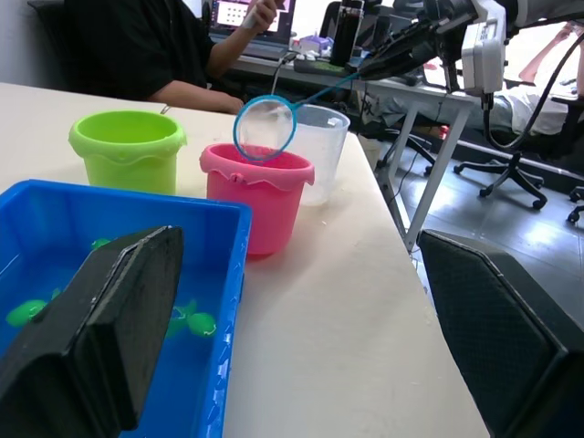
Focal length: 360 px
- Am I right that the surface at (282, 177) is closer to the camera than the surface at (305, 380), or not? Return a boolean.
- false
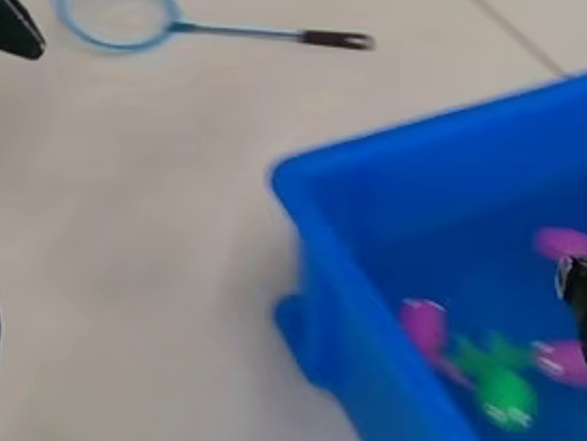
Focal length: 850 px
- Am I right that the surface at (211, 41) is closer to the camera than the surface at (549, 87), or not? Return a boolean.
- false
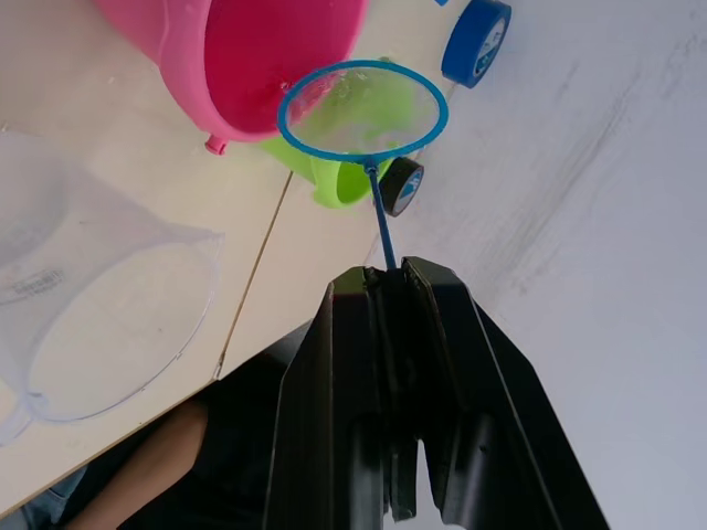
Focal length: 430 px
- Am I right that the surface at (187, 42) is closer to the camera than the surface at (641, 253), or not? Return a boolean.
- true
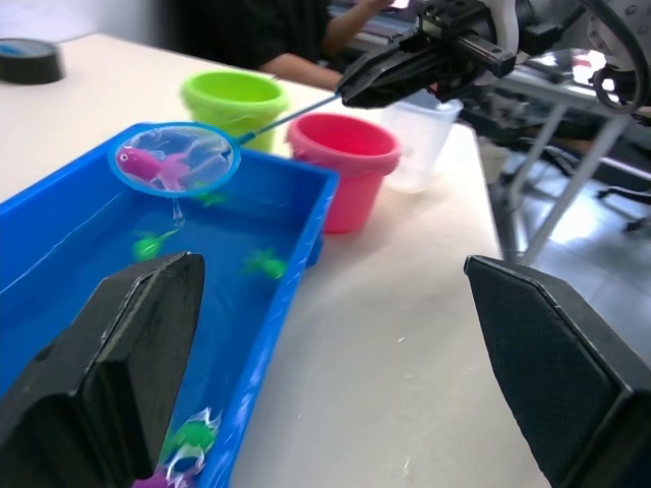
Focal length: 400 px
- Am I right that the surface at (414, 41) is closer to the camera than the surface at (351, 311), or not? Return a boolean.
- true
